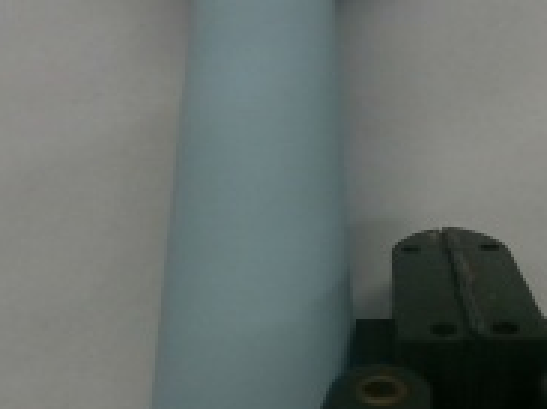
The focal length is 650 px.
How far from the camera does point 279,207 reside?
0.081 metres

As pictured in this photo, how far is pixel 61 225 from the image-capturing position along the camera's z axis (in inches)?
4.75

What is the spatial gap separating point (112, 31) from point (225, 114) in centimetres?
5.6

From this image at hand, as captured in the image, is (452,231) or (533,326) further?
(452,231)

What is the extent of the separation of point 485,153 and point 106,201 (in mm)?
68

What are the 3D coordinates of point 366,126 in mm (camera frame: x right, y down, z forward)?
(17, -14, 118)

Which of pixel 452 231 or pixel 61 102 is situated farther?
pixel 61 102

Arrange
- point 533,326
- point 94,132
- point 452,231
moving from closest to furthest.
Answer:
point 533,326 → point 452,231 → point 94,132

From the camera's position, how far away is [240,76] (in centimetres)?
8.5

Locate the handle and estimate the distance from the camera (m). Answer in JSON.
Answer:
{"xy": [258, 225], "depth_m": 0.080}

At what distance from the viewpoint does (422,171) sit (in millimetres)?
115

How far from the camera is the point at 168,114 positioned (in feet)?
0.407

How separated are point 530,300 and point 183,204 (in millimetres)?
45

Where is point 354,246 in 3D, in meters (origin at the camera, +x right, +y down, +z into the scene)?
(0.014, 0.007, 0.112)

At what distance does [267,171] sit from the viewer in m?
0.082

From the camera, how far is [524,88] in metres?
0.117

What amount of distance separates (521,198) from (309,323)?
54mm

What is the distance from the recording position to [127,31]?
130 millimetres
